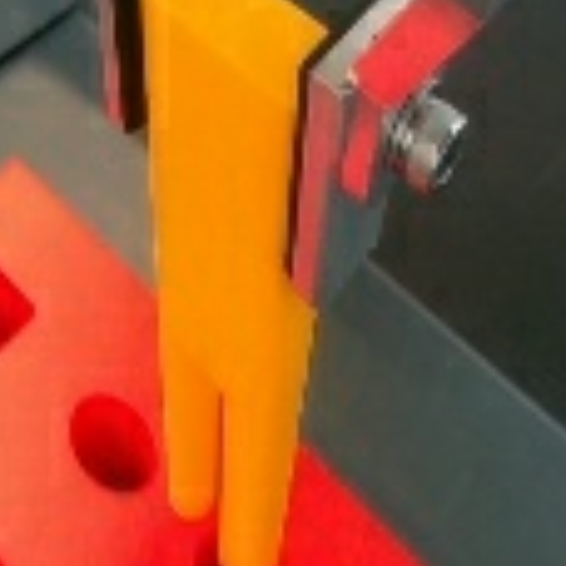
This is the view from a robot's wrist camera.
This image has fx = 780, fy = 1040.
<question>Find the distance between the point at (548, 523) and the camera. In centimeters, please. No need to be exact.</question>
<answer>Around 34 centimeters</answer>
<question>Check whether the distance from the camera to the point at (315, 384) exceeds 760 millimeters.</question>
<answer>No</answer>
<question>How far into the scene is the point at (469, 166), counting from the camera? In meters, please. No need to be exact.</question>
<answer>Around 0.35 meters</answer>
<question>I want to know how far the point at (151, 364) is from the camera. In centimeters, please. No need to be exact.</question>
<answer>Around 30 centimeters</answer>
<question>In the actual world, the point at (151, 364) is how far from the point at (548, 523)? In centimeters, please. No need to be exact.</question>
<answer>Around 17 centimeters</answer>
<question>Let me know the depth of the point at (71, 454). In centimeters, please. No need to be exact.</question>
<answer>Around 28 centimeters</answer>
